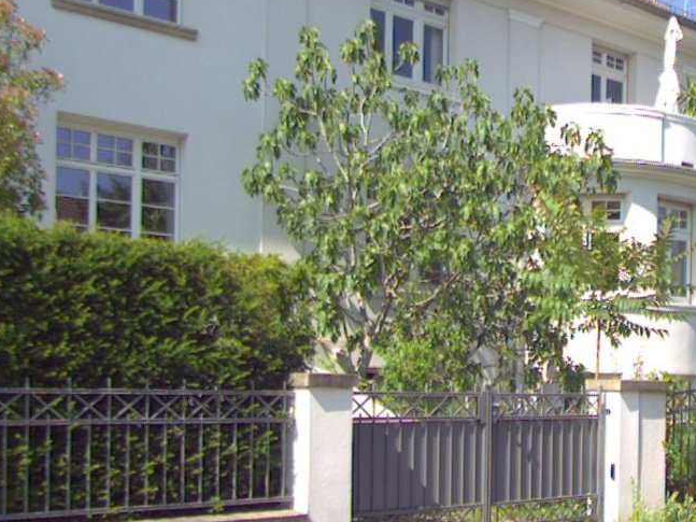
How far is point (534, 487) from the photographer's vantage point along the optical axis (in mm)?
9238

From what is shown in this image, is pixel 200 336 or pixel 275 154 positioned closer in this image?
pixel 200 336

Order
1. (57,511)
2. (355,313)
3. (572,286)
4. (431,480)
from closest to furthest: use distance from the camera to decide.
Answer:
(57,511)
(431,480)
(572,286)
(355,313)

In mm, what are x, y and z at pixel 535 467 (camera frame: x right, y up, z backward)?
(1665, -1759, -9228)

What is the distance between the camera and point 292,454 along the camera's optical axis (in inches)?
314

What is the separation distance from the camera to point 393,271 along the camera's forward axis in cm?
1396

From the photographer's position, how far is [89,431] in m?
7.18

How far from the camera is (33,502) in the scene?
6912 mm

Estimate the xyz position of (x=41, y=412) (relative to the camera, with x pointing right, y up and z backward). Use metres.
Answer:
(-1.94, -0.94, -7.00)

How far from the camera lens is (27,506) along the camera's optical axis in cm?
687

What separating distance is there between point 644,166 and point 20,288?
13.2 m

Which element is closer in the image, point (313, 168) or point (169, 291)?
point (169, 291)

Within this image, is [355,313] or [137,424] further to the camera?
[355,313]

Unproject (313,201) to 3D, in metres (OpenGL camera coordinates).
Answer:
(-0.38, 0.68, -13.29)

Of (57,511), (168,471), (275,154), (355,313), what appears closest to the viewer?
(57,511)

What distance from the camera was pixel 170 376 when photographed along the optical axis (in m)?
7.48

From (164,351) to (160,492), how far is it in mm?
930

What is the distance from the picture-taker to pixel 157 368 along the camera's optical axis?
7406mm

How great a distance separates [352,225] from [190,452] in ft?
24.1

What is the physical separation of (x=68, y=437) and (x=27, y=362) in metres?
0.54

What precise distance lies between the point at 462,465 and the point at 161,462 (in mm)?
2593

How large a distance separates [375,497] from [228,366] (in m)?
1.60

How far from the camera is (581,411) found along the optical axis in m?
9.63
